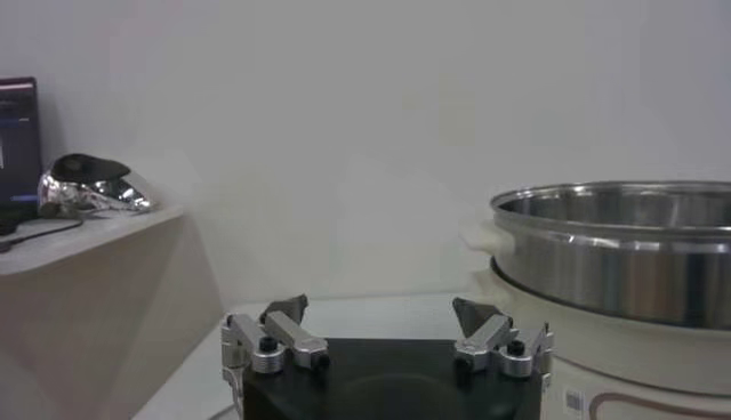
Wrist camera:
(1) Tell me the distance from the camera to the point at column 350, row 245.
Solution: 72.1cm
(2) At what distance from the camera does the point at column 610, row 284 appear?
Solution: 29.6cm
(3) Find the real distance, not the image one, between the point at column 120, row 251 and the point at column 137, row 245.
Solution: 3.9cm
(4) Which of the point at column 120, row 251 and the point at column 197, row 378 is at the front, depth-wise?
Solution: the point at column 197, row 378
(5) What's the distance between the point at column 142, row 153 and the point at column 290, row 152?
Solution: 28.8cm
(6) distance from camera to the point at column 290, row 152?
Solution: 69.3cm
(7) If I'm looking through this camera, how far away is the point at column 142, row 153?
Solution: 71.0cm
